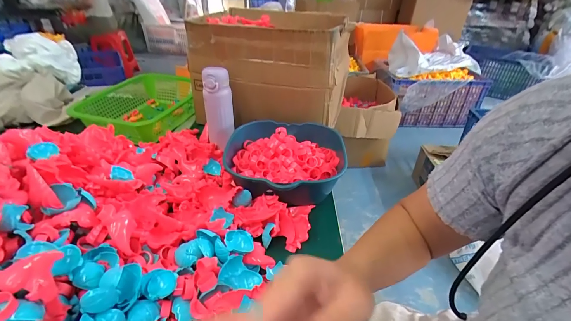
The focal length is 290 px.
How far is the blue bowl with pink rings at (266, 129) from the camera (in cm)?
65.2
